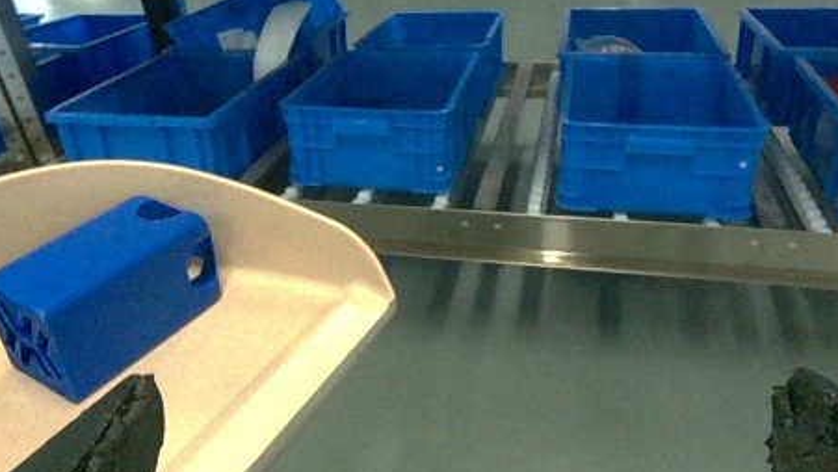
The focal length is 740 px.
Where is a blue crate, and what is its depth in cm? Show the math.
Location: (627, 136)
Edges: (562, 127), (762, 140)
Size in pixels = √((762 − 562)² + (140 − 127)²) = 200 px
Real size ≈ 30.7 cm
Depth = focal length × real size ÷ size in pixels = 740 × 30.7 ÷ 200 = 113.6 cm
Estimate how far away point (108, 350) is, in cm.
30.0
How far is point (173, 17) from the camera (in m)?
2.040
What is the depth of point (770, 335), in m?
1.470
